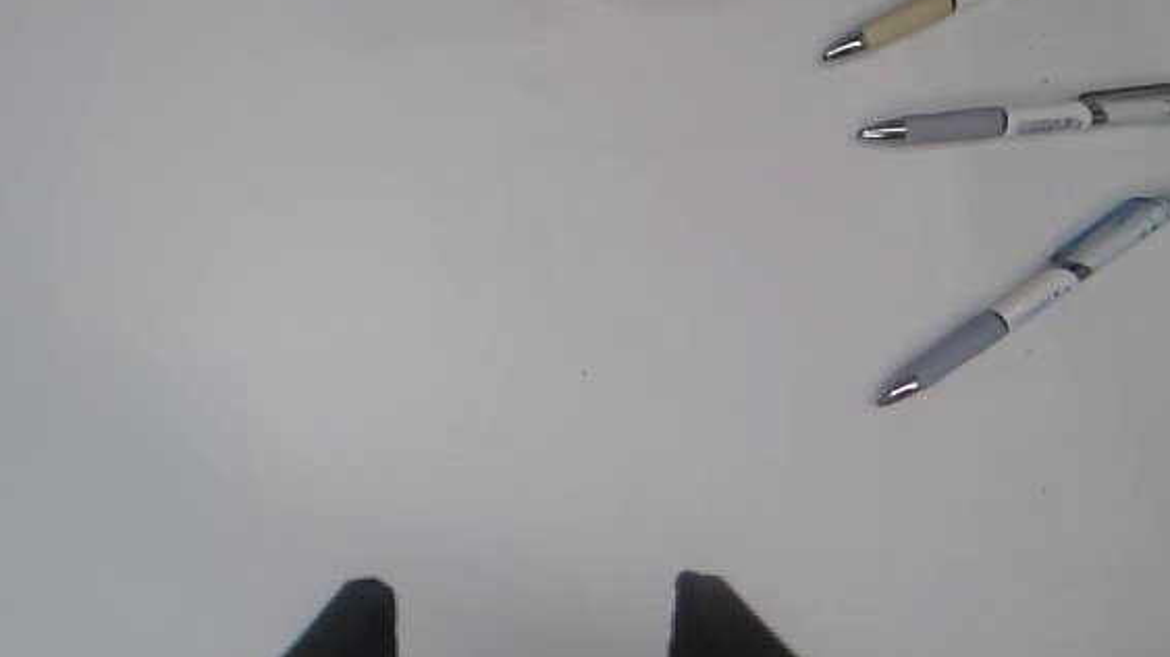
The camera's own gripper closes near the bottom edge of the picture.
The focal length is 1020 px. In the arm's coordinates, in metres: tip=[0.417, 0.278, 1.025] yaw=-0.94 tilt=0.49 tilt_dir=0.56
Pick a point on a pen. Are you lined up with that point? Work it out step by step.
Pen: at (1139, 217)
Going straight down, the gripper lands at: (496, 551)
Gap right in the picture ~ 0.245 m
Gap up in the picture ~ 0.128 m
Picture right, in the arm's axes = (cos(yaw), sin(yaw)) = (cos(-0.94), sin(-0.94)) = (0.590, -0.808)
Picture up, in the arm's axes = (-sin(yaw), cos(yaw)) = (0.808, 0.590)
Move = gap right * picture right + gap up * picture up = 0.245 * (0.590, -0.808) + 0.128 * (0.808, 0.590) = (0.248, -0.122) m
New position = tip + move = (0.417, 0.278) + (0.248, -0.122) = (0.665, 0.156) m
Length of the move = sqrt(0.248**2 + (-0.122)**2) = 0.276 m
Lined up (within 0.02 m)? 0.276 >= 0.02, so no
